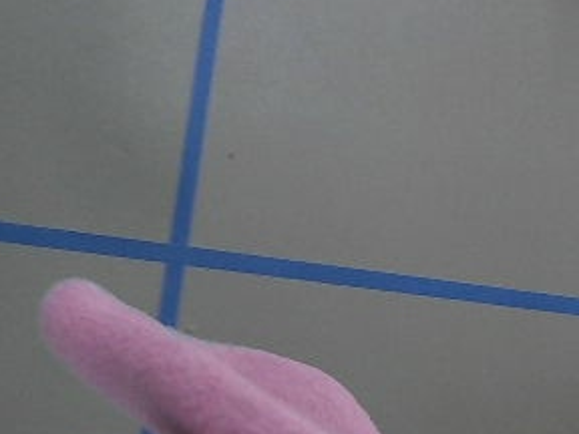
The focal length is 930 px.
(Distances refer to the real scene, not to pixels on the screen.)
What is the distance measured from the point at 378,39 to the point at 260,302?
0.543ft

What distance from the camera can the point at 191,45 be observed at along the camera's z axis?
50.3 centimetres

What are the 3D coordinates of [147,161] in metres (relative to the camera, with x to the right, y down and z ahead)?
(-0.075, -0.029, 0.489)

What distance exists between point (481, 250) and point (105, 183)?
0.696ft

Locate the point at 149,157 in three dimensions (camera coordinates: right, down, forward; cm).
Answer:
(-7.4, -3.1, 48.9)

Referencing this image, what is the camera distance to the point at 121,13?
49.6 centimetres

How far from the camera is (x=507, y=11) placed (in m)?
0.55

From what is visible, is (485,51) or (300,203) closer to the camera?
(300,203)

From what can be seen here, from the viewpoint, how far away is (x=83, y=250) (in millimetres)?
475

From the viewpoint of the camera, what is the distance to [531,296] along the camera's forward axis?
20.87 inches

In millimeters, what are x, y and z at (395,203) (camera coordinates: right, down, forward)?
(59, -7, 518)

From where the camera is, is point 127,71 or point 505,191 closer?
point 127,71

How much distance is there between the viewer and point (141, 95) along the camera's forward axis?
493 mm

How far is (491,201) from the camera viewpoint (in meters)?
0.53

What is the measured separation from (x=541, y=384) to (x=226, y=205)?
204 mm

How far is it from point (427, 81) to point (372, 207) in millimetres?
82

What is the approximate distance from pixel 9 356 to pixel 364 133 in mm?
222

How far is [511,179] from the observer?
537 millimetres

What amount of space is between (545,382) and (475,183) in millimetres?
119

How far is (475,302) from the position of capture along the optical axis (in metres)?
0.52
